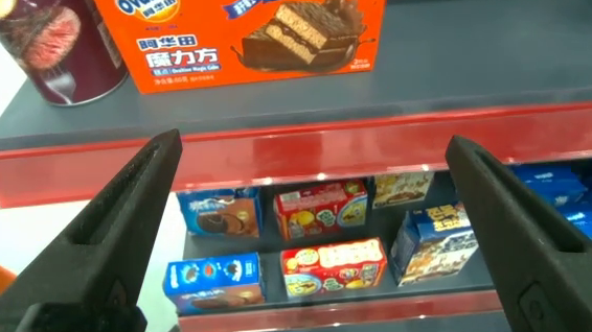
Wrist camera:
- the spot at pixel <169, 139> camera distance: 0.12 metres.
- farther of the spot at pixel <404, 0> and the spot at pixel <401, 55>: The spot at pixel <404, 0>.
- the spot at pixel <538, 271> depth: 0.08 metres.
- depth excess of the spot at pixel <293, 253> over the spot at pixel <146, 133>: 0.27 metres.
- viewer distance to the spot at pixel <206, 54>: 0.22 metres.
- real distance the spot at pixel <146, 133> to the spot at pixel <538, 271>: 0.21 metres.
- Euclidean distance the spot at pixel <169, 139> to the spot at pixel <293, 253>: 0.40 metres.
